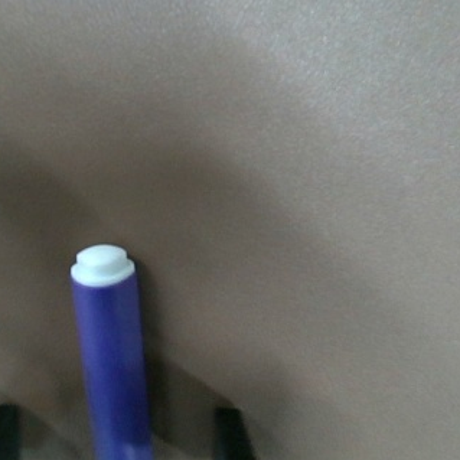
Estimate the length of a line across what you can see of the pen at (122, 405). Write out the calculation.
Physical size: about 1.4 cm
Endpoints: (88, 409), (148, 402)
Size in the image = sqrt((148 - 88)^2 + (409 - 402)^2) = 60 px
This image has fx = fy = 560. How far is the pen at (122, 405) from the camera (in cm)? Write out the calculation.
Depth = focal length * physical size / size in the image = 560 * 1.4 / 60 = 13.1 cm
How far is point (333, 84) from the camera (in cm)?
11.7
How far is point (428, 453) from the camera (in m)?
0.15
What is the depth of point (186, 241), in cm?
12.9
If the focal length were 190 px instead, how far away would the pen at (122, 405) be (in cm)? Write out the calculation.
Depth = focal length * physical size / size in the image = 190 * 1.4 / 60 = 4.4 cm
